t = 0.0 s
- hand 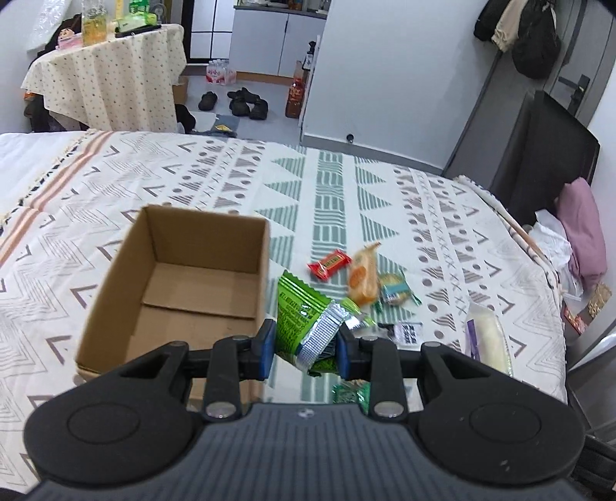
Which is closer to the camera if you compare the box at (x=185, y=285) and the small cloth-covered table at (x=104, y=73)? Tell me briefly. The box, it seems.
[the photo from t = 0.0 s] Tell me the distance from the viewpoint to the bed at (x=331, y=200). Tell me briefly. About 506 mm from the camera.
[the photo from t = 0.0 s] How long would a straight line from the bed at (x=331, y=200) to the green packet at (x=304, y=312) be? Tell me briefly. Estimated: 401 mm.
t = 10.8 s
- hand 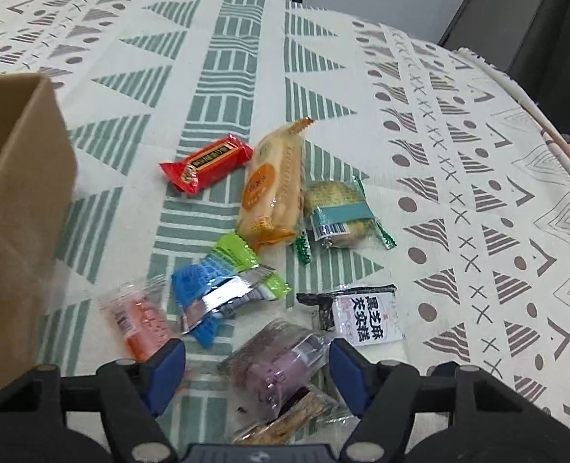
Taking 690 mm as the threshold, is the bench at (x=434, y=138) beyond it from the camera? Nope
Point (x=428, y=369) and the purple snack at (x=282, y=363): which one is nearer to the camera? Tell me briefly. It's the purple snack at (x=282, y=363).
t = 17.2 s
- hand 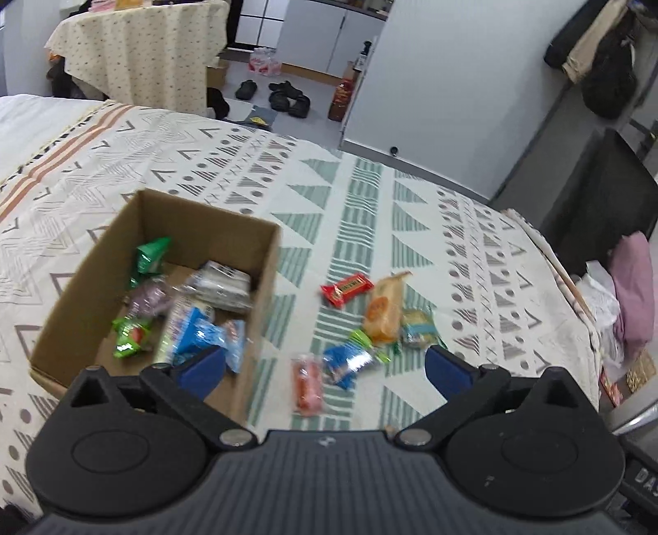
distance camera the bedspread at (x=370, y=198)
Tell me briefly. It's about 500 mm away.
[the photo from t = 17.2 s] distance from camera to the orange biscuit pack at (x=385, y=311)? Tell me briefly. I'd estimate 309 mm.
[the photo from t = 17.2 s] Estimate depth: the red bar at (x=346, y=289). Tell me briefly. It's roughly 347 mm from the lens.
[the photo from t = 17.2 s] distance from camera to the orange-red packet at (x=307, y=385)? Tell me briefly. It's about 258 mm away.
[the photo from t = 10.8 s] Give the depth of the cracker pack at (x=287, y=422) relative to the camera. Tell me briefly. Approximately 154 mm.
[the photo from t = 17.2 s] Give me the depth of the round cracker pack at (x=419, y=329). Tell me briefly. Somewhere near 329 mm.
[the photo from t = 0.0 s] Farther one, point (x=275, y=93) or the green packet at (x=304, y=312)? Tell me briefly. I think point (x=275, y=93).
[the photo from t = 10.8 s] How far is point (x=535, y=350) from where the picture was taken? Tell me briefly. Around 237 mm.
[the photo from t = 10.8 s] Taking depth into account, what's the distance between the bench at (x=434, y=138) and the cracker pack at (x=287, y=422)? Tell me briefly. The distance is about 305 mm.
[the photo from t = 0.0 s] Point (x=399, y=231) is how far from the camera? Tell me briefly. Looks like 479 mm.
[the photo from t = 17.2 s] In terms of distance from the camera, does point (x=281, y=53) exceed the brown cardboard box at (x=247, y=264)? Yep
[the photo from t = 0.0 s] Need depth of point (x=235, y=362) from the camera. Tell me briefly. 83 mm, roughly.
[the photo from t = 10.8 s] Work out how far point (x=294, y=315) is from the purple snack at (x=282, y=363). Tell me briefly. Approximately 54 mm.
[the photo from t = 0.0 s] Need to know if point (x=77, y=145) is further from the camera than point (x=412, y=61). Nope
